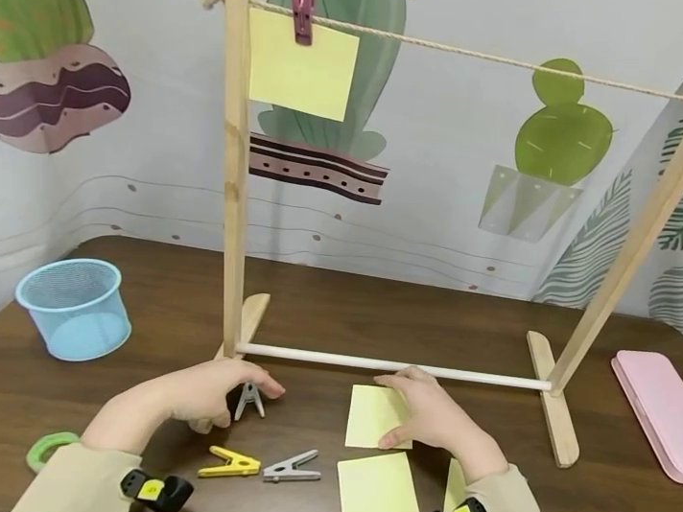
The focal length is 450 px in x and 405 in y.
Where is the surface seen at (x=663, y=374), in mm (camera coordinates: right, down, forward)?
(463, 194, 582)

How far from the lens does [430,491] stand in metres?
0.483

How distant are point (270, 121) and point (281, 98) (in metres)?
0.225

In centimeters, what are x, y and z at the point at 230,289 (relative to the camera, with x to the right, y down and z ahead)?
(-11.4, 3.9, 52.0)

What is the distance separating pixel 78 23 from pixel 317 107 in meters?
0.355

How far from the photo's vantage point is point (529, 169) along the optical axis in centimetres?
55.1

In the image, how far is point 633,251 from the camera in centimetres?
39.7

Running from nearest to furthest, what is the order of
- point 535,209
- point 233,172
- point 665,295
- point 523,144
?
point 233,172 < point 523,144 < point 535,209 < point 665,295

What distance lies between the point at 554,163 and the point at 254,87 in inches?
14.74

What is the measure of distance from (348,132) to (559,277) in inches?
16.93

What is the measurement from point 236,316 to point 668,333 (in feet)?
2.315

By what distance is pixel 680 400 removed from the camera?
0.546 m

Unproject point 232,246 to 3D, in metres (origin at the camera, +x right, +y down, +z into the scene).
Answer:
(-0.103, -0.011, 0.476)

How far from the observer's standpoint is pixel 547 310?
0.734m

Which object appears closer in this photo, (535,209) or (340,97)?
(340,97)

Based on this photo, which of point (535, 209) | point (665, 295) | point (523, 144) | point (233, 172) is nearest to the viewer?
point (233, 172)

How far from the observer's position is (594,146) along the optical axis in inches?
20.02

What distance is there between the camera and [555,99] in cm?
47.8

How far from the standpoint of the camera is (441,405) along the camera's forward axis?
0.479 m

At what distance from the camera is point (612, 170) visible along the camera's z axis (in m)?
0.537

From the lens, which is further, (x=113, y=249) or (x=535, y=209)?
(x=113, y=249)

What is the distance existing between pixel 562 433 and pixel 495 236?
1.013ft

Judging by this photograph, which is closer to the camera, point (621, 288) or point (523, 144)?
point (621, 288)
